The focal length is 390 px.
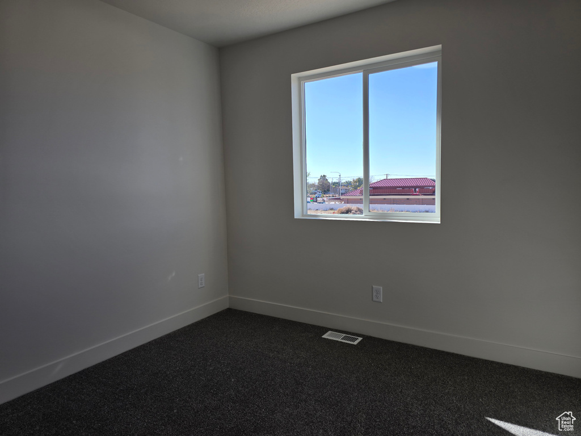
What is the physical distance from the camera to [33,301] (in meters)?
2.33

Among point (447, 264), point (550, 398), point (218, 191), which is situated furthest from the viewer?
point (218, 191)

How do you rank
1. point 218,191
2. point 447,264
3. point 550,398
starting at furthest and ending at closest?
point 218,191, point 447,264, point 550,398

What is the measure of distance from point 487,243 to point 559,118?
33.0 inches

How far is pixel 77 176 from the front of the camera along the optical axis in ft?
8.30

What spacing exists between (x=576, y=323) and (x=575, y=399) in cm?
44

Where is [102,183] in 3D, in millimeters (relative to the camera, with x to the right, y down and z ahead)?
(-1295, -241, 2688)

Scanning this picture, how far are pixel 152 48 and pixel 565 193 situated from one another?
9.92ft

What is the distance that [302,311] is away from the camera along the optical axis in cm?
336

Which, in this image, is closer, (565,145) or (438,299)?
(565,145)

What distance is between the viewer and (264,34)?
330 centimetres

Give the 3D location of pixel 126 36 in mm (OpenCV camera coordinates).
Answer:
(-1193, -1321, 2836)

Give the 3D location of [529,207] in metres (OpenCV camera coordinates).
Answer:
(1.46, -0.06, 2.38)

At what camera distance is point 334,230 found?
3.16 metres

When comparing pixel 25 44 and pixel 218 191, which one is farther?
pixel 218 191

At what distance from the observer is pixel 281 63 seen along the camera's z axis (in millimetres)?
3305

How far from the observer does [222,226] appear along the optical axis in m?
3.74

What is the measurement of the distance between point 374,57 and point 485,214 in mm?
1372

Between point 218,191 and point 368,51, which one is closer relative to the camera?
point 368,51

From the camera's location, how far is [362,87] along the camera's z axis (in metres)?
3.08

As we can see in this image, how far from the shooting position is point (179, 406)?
83.0 inches

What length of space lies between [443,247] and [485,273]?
30cm

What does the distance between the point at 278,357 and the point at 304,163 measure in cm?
165
